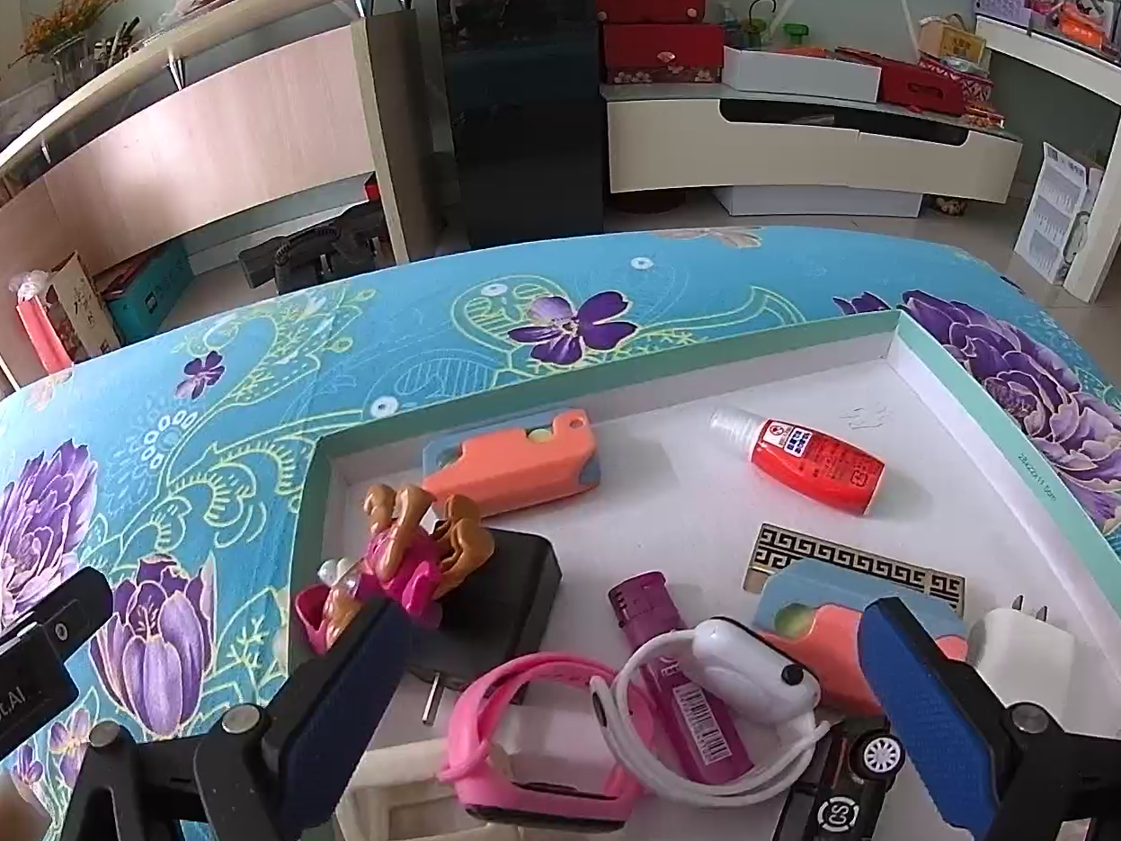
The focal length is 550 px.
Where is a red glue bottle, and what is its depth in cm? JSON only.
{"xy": [805, 459], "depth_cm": 20.6}
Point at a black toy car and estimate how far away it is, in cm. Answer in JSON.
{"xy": [830, 812], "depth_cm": 11.2}
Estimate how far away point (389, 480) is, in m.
0.23
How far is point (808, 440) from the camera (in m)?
0.21
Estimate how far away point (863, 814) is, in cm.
10.8
